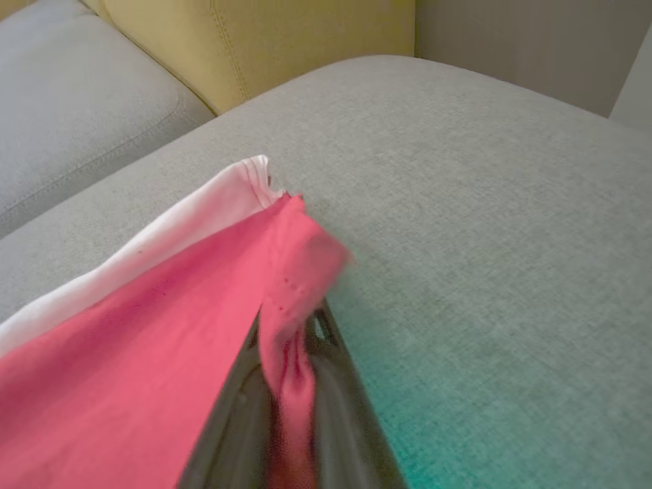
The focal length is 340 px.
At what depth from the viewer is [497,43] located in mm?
468

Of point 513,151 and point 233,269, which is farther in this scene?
point 513,151

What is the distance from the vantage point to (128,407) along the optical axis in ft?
0.357

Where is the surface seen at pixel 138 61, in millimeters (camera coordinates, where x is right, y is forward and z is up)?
(-305, 536, 300)

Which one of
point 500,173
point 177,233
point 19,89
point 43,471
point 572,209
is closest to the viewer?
point 43,471

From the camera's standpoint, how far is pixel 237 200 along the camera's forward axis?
0.527ft

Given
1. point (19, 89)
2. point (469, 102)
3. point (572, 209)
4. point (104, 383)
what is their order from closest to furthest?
point (104, 383) < point (572, 209) < point (469, 102) < point (19, 89)

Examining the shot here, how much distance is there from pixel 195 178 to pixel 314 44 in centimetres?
28.9

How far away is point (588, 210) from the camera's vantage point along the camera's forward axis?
0.166 metres

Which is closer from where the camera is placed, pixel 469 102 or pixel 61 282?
pixel 61 282

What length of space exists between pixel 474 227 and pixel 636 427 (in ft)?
0.310

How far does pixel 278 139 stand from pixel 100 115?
1.083 feet

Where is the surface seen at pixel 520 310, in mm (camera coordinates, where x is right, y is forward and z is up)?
(77, 139, -26)

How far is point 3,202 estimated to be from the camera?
1.204ft

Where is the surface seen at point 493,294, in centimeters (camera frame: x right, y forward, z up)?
(6.9, 14.5, -2.1)

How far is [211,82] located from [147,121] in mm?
103

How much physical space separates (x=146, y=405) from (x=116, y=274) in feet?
0.196

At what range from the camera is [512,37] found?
45.0 centimetres

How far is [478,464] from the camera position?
107 millimetres

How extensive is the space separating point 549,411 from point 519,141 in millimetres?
151

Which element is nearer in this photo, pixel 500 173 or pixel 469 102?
pixel 500 173

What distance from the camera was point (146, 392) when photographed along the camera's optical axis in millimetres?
112

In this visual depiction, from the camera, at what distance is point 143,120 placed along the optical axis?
16.70 inches
